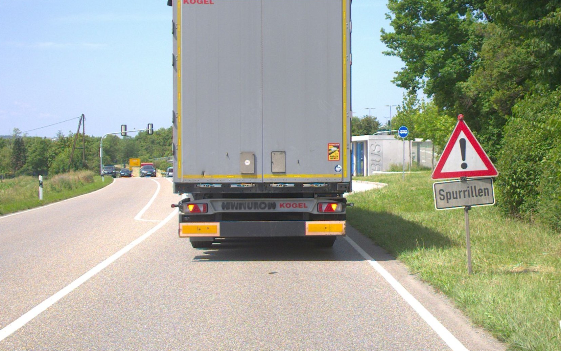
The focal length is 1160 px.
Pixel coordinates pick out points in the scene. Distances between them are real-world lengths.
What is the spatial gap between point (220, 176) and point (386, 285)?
11.0ft

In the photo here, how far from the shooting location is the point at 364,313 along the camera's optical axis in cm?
1103

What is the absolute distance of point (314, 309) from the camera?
37.2 feet

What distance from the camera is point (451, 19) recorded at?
1735 inches

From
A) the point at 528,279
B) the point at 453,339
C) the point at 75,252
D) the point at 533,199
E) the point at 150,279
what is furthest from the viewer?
the point at 533,199

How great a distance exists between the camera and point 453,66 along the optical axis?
42.6m

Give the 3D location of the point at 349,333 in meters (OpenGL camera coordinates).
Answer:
(0.59, -1.35, -9.90)

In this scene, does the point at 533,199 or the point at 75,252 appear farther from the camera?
the point at 533,199

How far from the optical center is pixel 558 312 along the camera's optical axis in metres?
10.3

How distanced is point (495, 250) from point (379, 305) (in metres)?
5.54

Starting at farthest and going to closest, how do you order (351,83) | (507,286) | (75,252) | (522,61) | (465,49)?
1. (465,49)
2. (522,61)
3. (75,252)
4. (351,83)
5. (507,286)

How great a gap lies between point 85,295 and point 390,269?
4646 mm

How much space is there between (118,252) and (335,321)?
8215 mm

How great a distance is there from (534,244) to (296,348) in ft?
29.5

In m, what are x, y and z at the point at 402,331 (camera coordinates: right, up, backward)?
(1.07, -1.36, -10.17)

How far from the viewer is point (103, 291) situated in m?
12.9

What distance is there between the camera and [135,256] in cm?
1733

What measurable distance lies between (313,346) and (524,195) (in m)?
15.3

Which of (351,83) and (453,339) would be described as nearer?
(453,339)

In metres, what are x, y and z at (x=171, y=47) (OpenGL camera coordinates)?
(-1.50, 1.74, -15.94)

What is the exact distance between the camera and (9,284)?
45.9ft

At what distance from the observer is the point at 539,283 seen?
1273 cm
